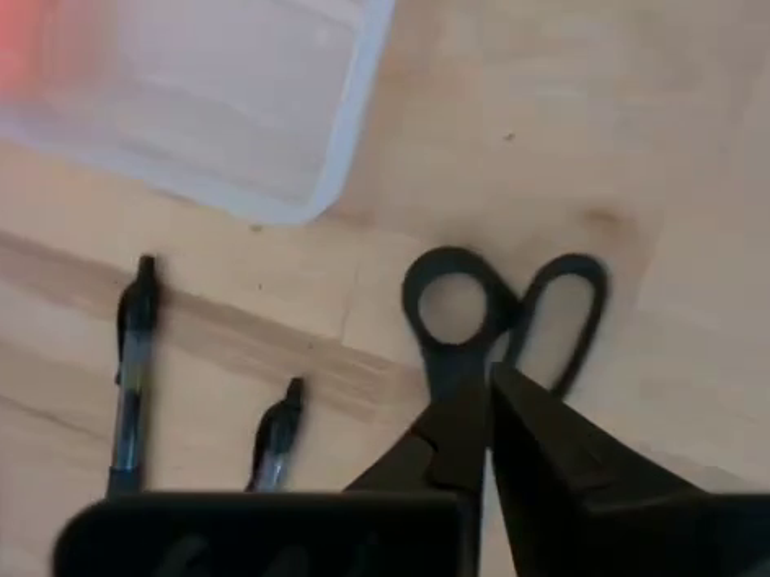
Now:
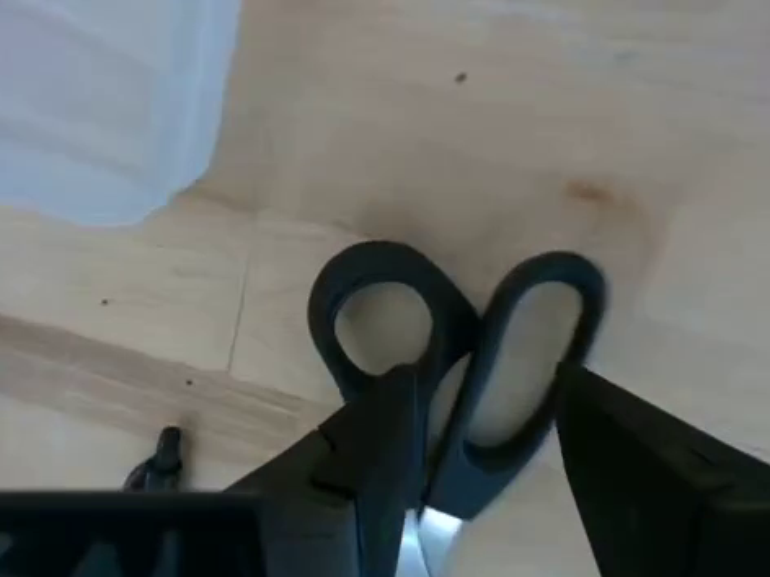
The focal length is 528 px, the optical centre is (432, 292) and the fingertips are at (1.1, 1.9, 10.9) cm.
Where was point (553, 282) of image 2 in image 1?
[571, 275]
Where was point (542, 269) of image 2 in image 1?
[564, 267]
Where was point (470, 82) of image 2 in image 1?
[517, 139]
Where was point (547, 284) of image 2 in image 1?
[567, 276]
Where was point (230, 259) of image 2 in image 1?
[346, 259]
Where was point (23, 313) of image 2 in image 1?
[205, 294]
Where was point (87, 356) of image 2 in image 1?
[243, 325]
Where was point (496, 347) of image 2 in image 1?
[529, 325]
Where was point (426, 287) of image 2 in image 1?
[483, 276]
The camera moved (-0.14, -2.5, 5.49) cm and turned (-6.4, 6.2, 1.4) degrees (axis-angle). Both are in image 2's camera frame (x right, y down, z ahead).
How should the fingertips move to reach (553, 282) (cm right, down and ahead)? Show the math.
Match in image 1: (571, 275)
Lens distortion: small
Without the rotation = (571, 275) rotated by (6.4, -6.2, -1.4) degrees = (511, 214)
Disparity in y = 214 - 282 = -68 px
Pixels from centre = 214 - 292 = -78 px
Depth = (focal length * move down - pixels from centre * move ahead) / disparity = (528 * (-2.5) - (-78) * 5.49) / (-68) = (-1320 - (-428.22)) / (-68) = -891.78 / (-68) = 13.1 cm
Right of the camera = (x - centre x) * depth / focal length = (553 - 432) * 13.1 / 528 = 3.0 cm
Down from the camera = (y - centre y) * depth / focal length = (282 - 292) * 13.1 / 528 = -0.2 cm
From the fingertips = (right, down, depth) - fingertips = (3.0, -0.2, 13.1) - (1.1, 1.9, 10.9) = (1.9, -2.1, 2.2) cm
Would the fingertips close on that exact spot? no
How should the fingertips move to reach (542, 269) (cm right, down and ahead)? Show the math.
Match in image 1: (564, 267)
Lens distortion: small
Without the rotation = (564, 267) rotated by (6.4, -6.2, -1.4) degrees = (504, 206)
Disparity in y = 206 - 269 = -63 px
Pixels from centre = 206 - 292 = -86 px
Depth = (focal length * move down - pixels from centre * move ahead) / disparity = (528 * (-2.5) - (-86) * 5.49) / (-63) = (-1320 - (-472.14)) / (-63) = -847.86 / (-63) = 13.5 cm
Right of the camera = (x - centre x) * depth / focal length = (542 - 432) * 13.5 / 528 = 2.8 cm
Down from the camera = (y - centre y) * depth / focal length = (269 - 292) * 13.5 / 528 = -0.6 cm
From the fingertips = (right, down, depth) - fingertips = (2.8, -0.6, 13.5) - (1.1, 1.9, 10.9) = (1.7, -2.5, 2.6) cm
Would the fingertips close on that exact spot? no
